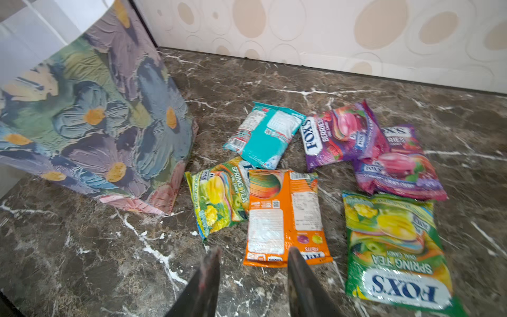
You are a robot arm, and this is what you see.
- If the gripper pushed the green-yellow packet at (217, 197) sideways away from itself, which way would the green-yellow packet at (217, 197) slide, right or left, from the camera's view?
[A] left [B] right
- A
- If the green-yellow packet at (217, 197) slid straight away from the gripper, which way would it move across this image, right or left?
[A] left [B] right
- A
